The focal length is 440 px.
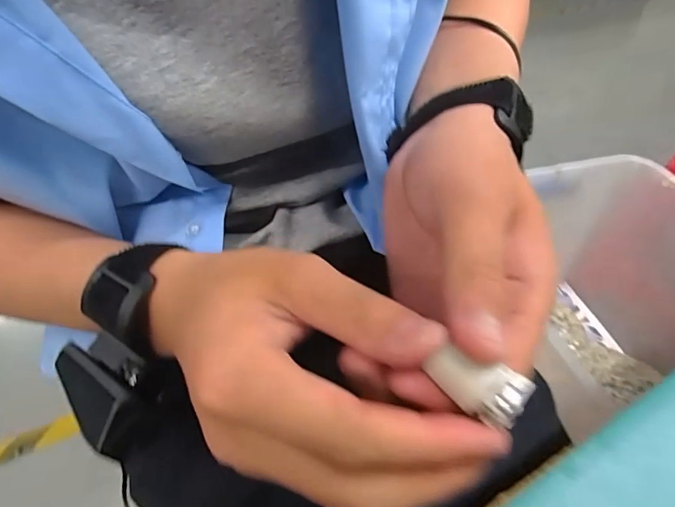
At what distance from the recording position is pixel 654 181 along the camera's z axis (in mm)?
855

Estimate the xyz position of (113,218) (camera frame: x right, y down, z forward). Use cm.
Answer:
(-13.2, -2.0, 25.8)

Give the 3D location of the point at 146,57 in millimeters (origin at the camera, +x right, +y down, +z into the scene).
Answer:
(-84, -86, 191)

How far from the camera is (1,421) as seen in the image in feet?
2.794

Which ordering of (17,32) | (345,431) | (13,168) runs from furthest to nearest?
(13,168) → (17,32) → (345,431)

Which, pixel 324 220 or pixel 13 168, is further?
pixel 324 220

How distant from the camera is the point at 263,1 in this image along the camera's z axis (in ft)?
0.638

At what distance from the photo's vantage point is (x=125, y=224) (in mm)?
268

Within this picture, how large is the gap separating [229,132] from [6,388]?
96.3cm

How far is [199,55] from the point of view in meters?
0.203

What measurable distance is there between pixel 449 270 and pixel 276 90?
14.0 cm

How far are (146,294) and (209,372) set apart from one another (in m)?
0.076

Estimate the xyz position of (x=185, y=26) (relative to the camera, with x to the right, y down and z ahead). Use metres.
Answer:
(-0.068, -0.101, 0.193)

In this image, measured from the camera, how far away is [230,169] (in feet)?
0.966

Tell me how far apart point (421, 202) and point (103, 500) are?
1.162 m

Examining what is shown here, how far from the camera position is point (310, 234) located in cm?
28.8

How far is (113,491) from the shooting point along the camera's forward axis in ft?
3.325

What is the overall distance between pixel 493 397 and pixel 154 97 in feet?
0.603

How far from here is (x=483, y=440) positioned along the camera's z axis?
0.128 meters

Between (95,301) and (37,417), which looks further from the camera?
(37,417)

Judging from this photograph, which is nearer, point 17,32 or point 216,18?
point 17,32

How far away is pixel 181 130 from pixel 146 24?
46 millimetres

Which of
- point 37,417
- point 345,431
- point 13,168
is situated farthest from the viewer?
point 37,417
